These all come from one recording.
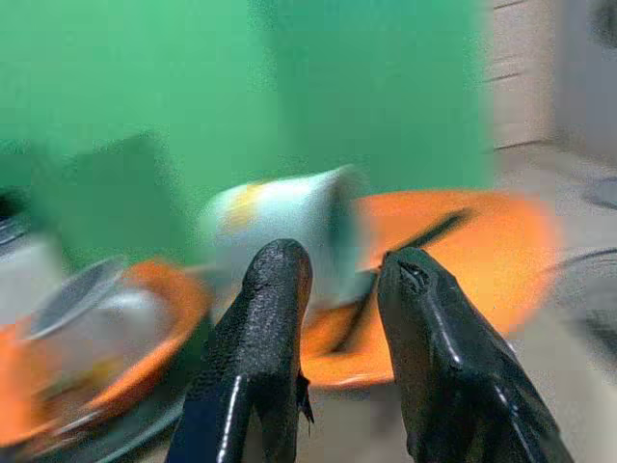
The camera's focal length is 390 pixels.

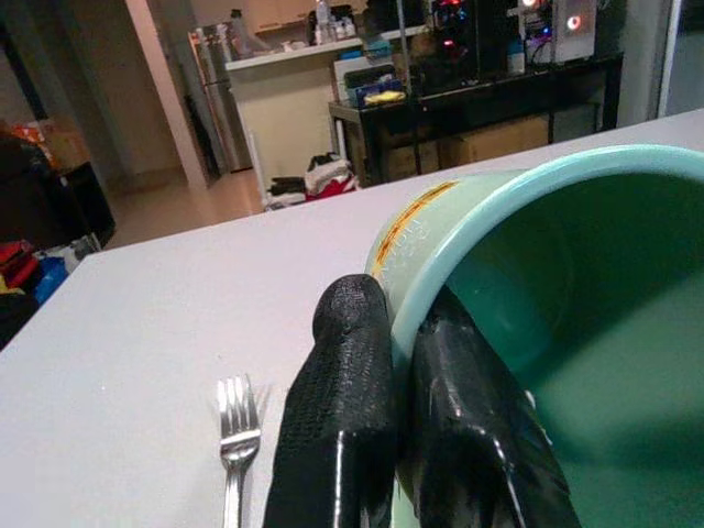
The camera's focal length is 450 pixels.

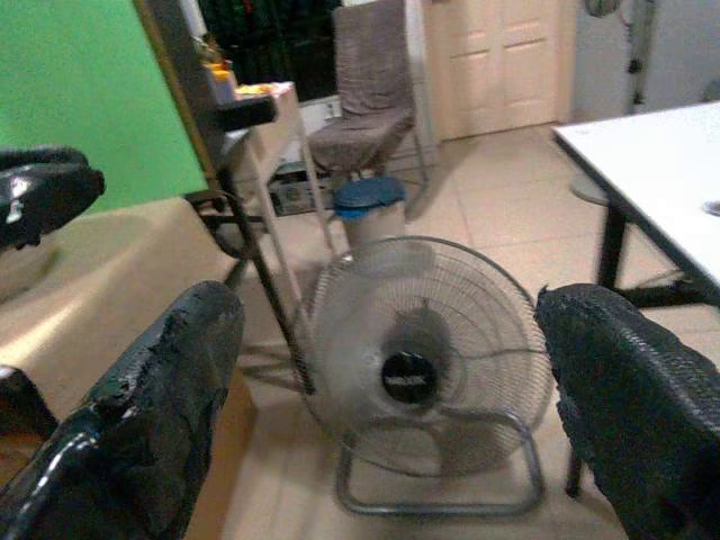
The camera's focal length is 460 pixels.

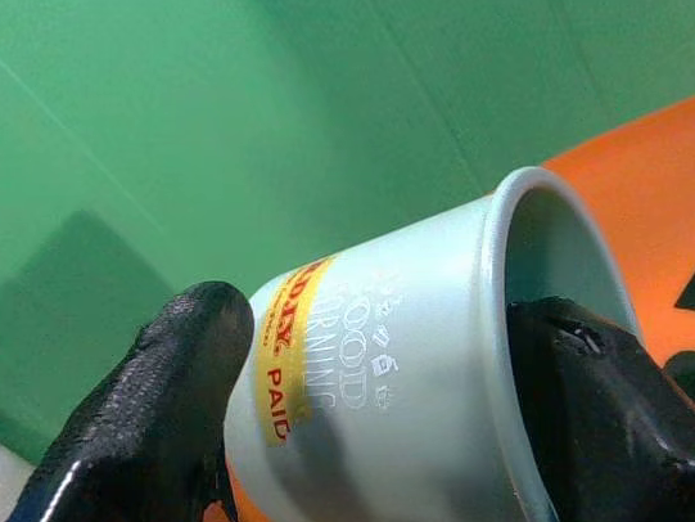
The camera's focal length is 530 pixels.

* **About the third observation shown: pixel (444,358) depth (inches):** 28.8
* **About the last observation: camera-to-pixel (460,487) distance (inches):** 3.1
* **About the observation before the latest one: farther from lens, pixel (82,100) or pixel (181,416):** pixel (82,100)
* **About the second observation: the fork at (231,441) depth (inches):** 11.4
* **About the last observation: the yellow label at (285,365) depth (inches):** 4.1
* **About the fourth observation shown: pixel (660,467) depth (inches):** 2.3
